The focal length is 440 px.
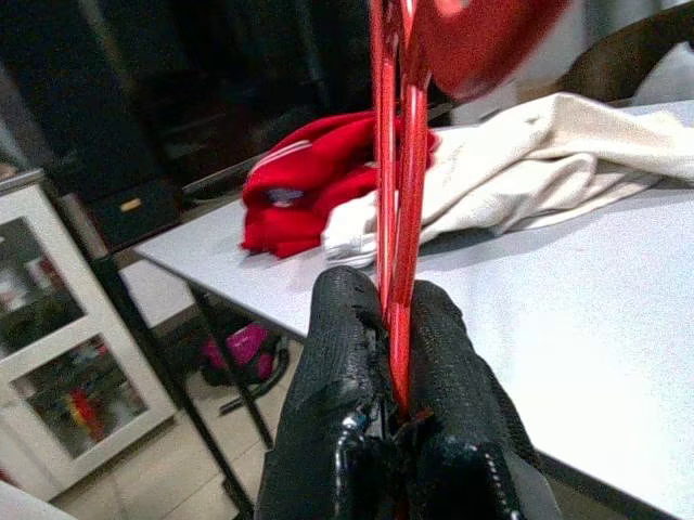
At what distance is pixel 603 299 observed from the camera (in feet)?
1.023

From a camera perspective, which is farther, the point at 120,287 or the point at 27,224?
the point at 27,224

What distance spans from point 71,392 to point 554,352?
4.376 feet

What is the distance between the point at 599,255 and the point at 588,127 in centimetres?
16.6

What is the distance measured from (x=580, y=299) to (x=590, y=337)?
4.5cm

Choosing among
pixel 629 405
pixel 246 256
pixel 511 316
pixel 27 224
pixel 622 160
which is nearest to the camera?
pixel 629 405

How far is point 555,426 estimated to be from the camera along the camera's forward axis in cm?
23.1

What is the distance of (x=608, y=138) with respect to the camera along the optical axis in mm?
444

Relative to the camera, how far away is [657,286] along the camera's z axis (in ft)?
1.010

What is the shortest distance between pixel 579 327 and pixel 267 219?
37.8 centimetres

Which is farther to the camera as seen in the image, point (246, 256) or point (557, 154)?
point (246, 256)

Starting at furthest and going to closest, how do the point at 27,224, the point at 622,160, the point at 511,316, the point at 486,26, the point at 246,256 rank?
the point at 27,224 → the point at 246,256 → the point at 622,160 → the point at 511,316 → the point at 486,26

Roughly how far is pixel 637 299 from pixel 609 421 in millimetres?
115

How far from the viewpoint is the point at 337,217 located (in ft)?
1.514

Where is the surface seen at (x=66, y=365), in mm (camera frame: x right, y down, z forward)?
(-763, 300, 1197)

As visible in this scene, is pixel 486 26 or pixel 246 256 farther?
pixel 246 256

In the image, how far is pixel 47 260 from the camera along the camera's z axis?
3.735 feet

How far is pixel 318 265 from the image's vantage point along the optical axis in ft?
1.669

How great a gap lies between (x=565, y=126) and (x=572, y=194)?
0.084 metres

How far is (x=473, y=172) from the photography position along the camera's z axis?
44.5cm

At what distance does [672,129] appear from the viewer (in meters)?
0.451

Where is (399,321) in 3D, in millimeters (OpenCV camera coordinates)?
(9, 11, 73)

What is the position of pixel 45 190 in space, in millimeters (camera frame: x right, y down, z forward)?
(-756, -165, 1100)
